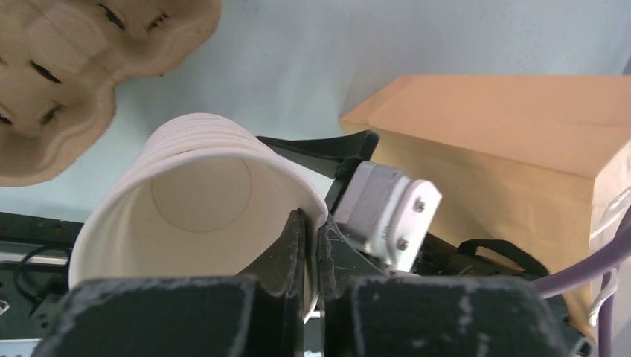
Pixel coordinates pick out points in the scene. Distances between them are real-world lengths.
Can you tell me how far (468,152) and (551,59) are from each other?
49.3 cm

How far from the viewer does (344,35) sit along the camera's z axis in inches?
14.59

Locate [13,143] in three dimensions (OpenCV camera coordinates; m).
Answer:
(-0.221, -0.027, 0.230)

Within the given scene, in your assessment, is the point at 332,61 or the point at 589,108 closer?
the point at 589,108

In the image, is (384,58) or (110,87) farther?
(384,58)

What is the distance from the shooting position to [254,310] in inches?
1.51

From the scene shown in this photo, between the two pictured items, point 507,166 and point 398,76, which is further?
point 398,76

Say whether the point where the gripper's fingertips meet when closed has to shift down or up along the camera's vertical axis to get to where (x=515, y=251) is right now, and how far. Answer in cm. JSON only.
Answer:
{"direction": "down", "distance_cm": 3.7}

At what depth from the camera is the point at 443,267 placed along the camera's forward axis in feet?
0.710

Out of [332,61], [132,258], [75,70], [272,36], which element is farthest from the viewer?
[332,61]

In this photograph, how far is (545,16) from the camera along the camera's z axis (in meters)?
0.530

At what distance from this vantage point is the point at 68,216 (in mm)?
294

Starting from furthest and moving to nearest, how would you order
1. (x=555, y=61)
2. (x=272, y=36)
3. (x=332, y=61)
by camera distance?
1. (x=555, y=61)
2. (x=332, y=61)
3. (x=272, y=36)

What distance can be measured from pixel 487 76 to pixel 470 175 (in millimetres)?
128

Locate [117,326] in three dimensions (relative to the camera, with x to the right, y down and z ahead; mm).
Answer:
(-19, 14, 31)

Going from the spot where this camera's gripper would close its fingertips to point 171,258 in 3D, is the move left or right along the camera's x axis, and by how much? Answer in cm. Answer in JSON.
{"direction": "left", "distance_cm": 7.0}

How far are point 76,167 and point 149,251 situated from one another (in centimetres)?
20.2

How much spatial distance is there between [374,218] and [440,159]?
0.155m

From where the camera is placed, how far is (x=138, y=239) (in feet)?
0.476

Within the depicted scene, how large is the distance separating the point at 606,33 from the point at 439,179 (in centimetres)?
64.6

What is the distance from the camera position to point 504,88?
0.283 metres

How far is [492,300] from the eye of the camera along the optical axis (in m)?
0.032

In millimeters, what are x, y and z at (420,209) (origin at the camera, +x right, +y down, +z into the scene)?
(49, 14, 153)

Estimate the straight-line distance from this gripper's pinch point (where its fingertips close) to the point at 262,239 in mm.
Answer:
40

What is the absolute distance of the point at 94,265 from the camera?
11.2 centimetres

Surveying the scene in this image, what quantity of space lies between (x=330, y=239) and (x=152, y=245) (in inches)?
3.75

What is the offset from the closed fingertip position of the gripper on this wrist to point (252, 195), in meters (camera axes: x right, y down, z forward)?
(-0.035, -0.009, 0.034)
